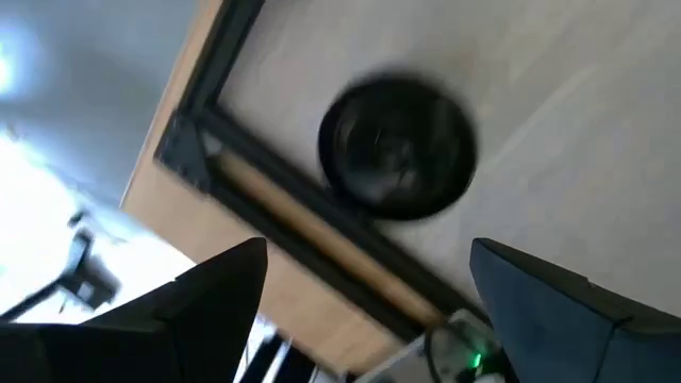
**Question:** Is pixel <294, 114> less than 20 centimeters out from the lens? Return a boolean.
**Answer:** false

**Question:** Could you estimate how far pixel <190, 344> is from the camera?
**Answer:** 6.3 centimeters

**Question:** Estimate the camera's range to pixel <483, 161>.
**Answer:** 25.8 centimeters

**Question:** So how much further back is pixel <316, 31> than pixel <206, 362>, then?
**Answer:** 18.1 centimeters

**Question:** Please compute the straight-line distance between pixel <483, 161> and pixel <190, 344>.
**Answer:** 24.1 centimeters

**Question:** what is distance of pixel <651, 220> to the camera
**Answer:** 24.4 centimeters

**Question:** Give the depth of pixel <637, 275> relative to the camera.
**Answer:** 26.2 centimeters

